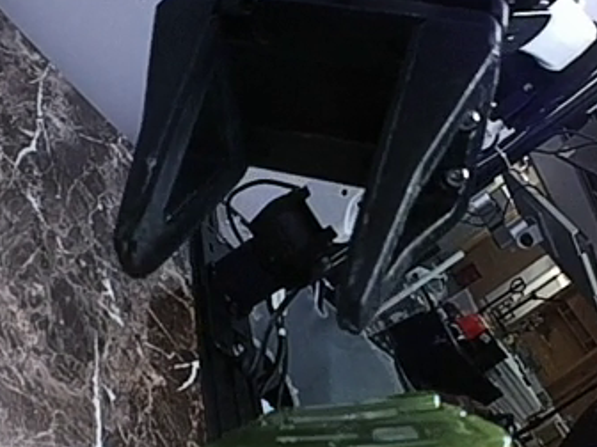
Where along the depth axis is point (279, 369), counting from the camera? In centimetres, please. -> 65.8 centimetres
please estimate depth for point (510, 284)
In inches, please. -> 182.4 inches
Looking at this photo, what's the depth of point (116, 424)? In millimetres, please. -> 388 millimetres
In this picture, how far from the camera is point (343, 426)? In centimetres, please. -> 9.4 centimetres
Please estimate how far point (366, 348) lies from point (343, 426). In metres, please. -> 0.940 metres
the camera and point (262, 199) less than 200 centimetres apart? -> yes
